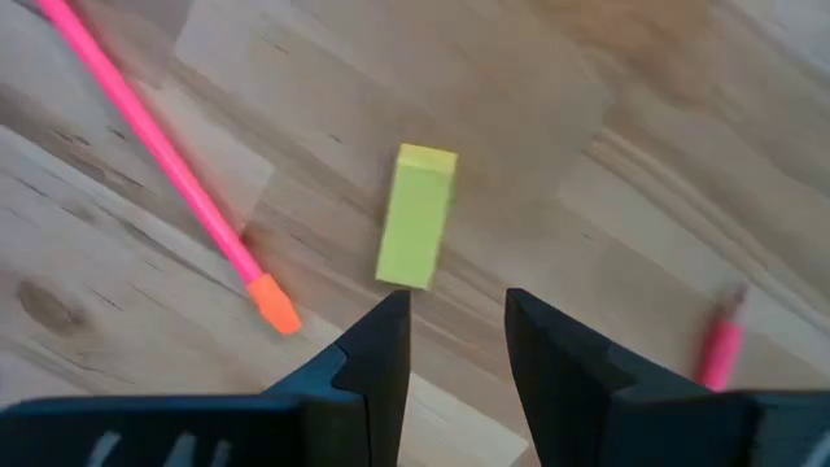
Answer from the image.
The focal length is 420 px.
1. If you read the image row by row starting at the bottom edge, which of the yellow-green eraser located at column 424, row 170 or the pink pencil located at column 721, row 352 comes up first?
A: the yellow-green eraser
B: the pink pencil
B: the pink pencil
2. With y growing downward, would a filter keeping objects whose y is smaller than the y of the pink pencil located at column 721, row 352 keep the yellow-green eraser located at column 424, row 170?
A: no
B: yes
B: yes
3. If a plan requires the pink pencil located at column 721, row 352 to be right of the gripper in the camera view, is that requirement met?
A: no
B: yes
B: yes
